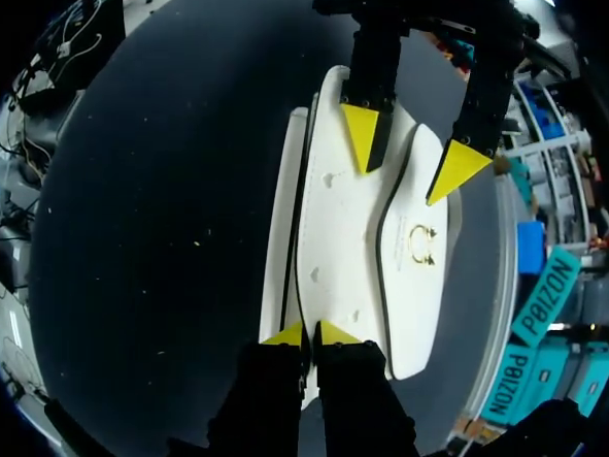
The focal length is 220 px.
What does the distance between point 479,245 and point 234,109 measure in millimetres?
389

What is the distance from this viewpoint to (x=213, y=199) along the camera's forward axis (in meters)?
0.12

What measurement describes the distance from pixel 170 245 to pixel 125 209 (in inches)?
1.53

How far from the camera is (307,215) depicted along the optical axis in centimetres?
10.9

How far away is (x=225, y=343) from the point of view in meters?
0.12

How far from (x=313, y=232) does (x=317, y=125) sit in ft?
0.19

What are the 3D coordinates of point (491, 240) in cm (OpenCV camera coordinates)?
(36.7, 1.9, 31.5)

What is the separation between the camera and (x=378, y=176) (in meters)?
0.13

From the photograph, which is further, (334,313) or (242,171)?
(242,171)

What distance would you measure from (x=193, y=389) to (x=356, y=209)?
158mm

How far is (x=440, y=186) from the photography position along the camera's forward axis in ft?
0.34

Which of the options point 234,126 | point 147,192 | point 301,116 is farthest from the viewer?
point 301,116

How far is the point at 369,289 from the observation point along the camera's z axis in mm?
129

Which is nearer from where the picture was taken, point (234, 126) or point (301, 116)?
point (234, 126)

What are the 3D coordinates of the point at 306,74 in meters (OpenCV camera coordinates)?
(0.001, -0.141, 0.164)

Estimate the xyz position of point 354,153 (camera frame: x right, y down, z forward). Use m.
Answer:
(0.030, -0.045, 0.124)

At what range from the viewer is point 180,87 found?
11.8cm

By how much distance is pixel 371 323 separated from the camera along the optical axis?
0.422ft

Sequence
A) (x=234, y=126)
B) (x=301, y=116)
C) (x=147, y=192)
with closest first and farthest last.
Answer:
(x=147, y=192) → (x=234, y=126) → (x=301, y=116)

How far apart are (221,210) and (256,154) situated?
45mm

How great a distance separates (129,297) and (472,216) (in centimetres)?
41.7

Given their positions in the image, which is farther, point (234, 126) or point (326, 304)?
point (234, 126)

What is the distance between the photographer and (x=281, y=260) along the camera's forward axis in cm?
13.8
